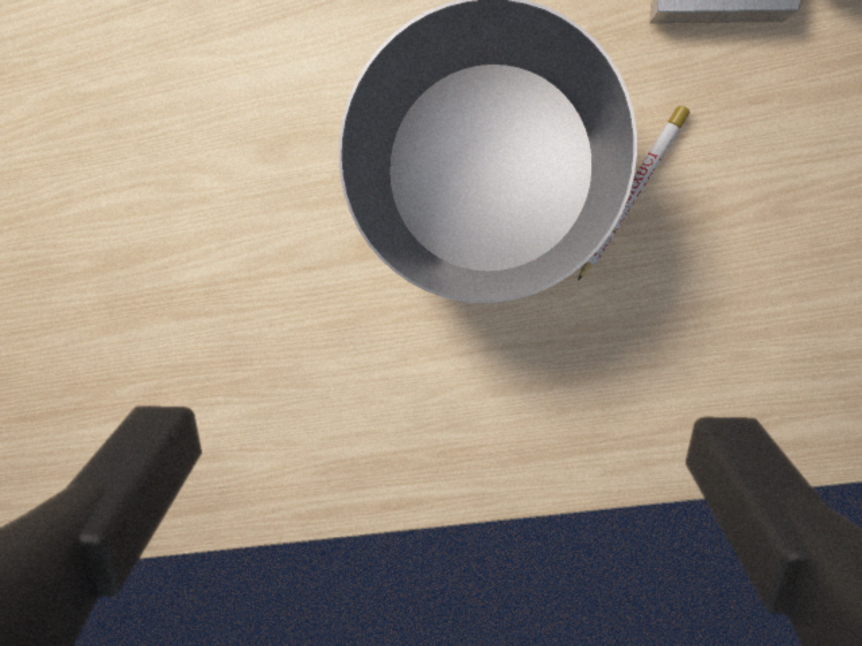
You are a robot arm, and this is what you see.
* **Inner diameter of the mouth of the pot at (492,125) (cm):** 13
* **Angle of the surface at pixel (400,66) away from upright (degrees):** 4
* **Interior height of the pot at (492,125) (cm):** 8
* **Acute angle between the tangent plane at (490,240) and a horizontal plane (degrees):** 0
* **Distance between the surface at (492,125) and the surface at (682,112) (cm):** 10
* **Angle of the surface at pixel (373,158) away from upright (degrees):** 9
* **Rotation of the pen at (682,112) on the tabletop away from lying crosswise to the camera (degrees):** 61
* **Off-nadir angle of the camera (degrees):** 12
